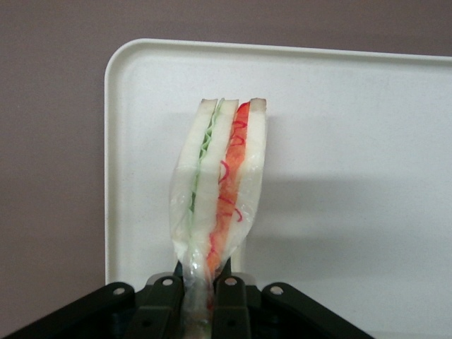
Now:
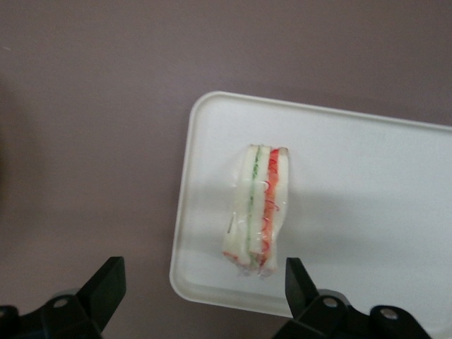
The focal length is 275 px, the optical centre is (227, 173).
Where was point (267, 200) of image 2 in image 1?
[223, 192]
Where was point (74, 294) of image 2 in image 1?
on the gripper
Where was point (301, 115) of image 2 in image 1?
[268, 63]
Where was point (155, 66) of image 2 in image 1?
[45, 8]
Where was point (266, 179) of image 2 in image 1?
[223, 158]
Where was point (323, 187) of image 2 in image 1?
[308, 165]
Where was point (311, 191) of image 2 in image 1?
[292, 172]
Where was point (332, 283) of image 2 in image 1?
[334, 298]
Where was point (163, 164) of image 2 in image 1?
[78, 155]
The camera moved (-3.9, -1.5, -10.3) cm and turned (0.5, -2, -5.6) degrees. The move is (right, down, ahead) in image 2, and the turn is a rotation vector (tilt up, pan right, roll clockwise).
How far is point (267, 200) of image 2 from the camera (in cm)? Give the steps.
Match in image 1: (223, 192)
Lens distortion: small
With the camera's turn undone = (223, 192) rotated by (-0.5, 2, 5.6) degrees = (231, 194)
Disparity in x = 231 - 267 = -36 px
Pixels from centre = 231 - 227 = 4 px
Depth = (focal length × move right - pixels from centre × move ahead) / disparity = (275 × (-3.9) - 4 × (-10.3)) / (-36) = (-1072.5 - (-41.2)) / (-36) = -1031.3 / (-36) = 28.6 cm
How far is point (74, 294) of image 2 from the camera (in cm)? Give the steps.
Match in image 1: it moves with the camera, so can't triangulate
Estimated depth ≈ 11.1 cm
